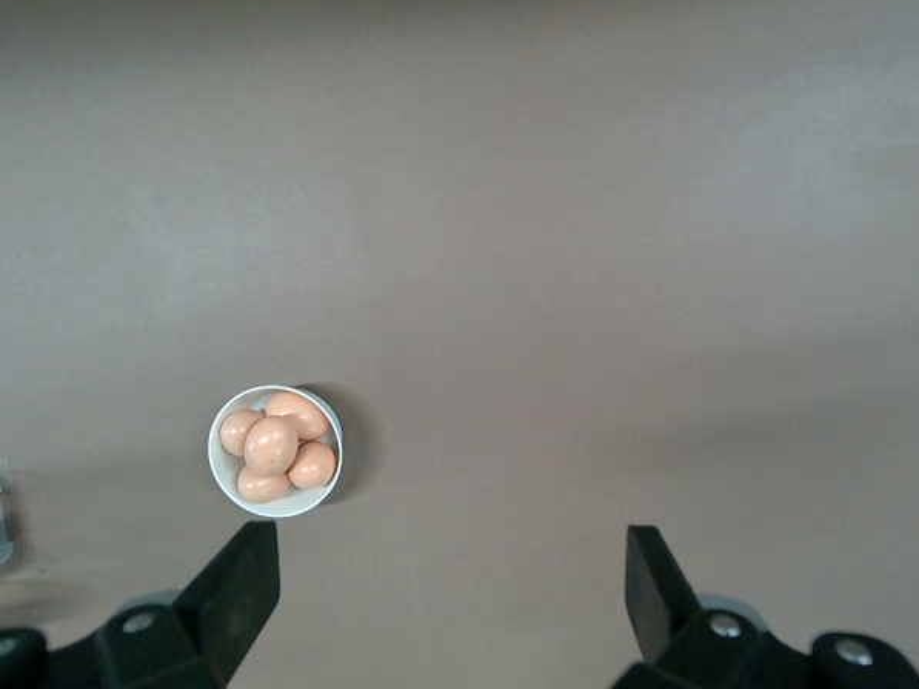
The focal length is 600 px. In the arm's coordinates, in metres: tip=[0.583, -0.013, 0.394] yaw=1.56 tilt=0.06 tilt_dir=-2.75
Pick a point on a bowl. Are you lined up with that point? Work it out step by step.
Bowl: at (216, 446)
Going straight down, the gripper lands at: (491, 360)
Gap right in the image: about -0.244 m
Gap up in the image: about -0.071 m
Image right, in the arm's axes = (cos(yaw), sin(yaw)) = (cos(1.56), sin(1.56)) = (0.011, 1.000)
Image up, in the arm's axes = (-sin(yaw), cos(yaw)) = (-1.000, 0.011)
Move = gap right * image right + gap up * image up = -0.244 * (0.011, 1.000) + (-0.071) * (-1.000, 0.011) = (0.068, -0.245) m
Goal = tip + move = (0.583, -0.013) + (0.068, -0.245) = (0.651, -0.258) m
Distance to move = sqrt(0.068^2 + (-0.245)^2) = 0.254 m
Lined up (within 0.02 m)? 0.254 >= 0.02, so no
